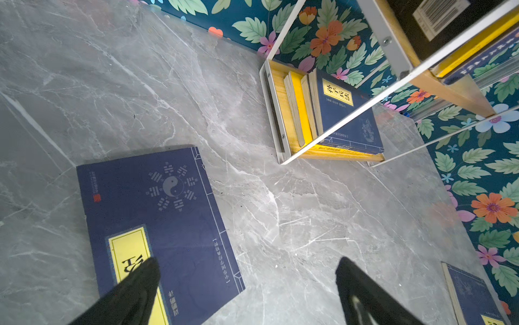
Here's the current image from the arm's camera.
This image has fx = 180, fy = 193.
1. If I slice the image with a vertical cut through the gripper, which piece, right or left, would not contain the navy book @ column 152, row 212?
right
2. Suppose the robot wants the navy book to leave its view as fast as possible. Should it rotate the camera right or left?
right
